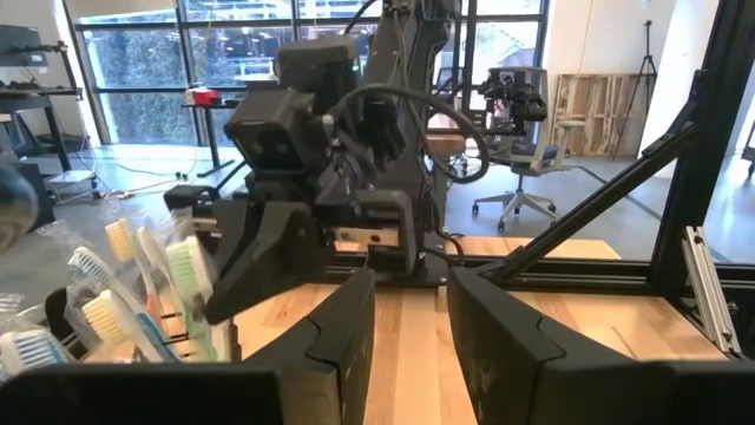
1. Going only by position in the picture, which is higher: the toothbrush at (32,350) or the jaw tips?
The jaw tips
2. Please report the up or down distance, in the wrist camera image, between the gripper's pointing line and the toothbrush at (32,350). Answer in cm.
5.7 centimeters down
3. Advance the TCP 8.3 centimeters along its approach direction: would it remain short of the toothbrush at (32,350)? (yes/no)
No
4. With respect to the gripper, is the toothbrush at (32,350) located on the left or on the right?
Left
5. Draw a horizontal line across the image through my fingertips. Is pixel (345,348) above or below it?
Below
